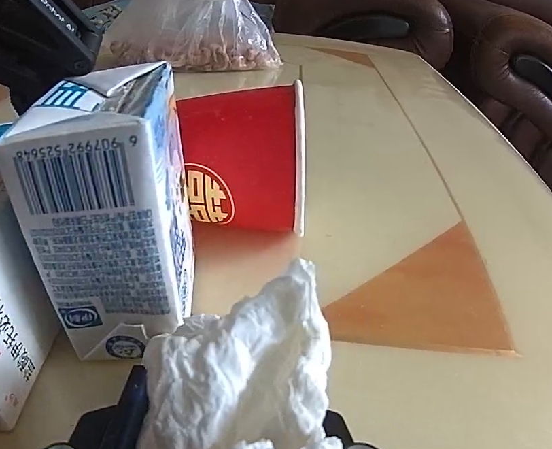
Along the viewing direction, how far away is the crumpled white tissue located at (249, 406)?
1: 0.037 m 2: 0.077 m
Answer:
2: 0.077 m
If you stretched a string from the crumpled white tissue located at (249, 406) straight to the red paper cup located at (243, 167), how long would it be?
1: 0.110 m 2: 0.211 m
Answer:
1: 0.110 m
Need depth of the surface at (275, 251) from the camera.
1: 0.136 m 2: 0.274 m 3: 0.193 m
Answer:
3: 0.193 m
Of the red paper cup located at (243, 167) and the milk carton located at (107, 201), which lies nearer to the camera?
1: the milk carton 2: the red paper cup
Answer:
1: the milk carton
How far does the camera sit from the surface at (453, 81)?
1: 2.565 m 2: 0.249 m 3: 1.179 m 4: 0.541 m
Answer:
3: 1.179 m
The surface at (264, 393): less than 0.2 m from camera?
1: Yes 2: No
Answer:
1: Yes
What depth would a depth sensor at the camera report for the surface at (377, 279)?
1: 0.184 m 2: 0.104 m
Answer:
1: 0.184 m
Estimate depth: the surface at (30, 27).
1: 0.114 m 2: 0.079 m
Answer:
1: 0.114 m
